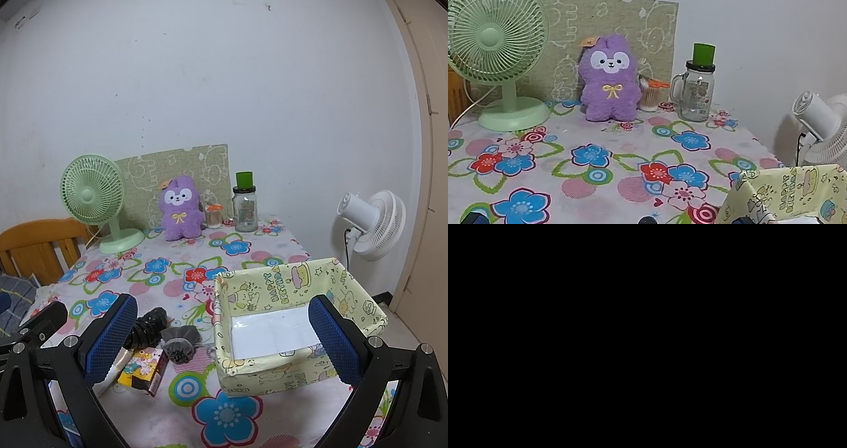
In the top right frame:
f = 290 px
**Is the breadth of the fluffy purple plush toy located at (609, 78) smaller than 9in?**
yes

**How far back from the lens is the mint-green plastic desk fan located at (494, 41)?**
Looks like 18.3in.

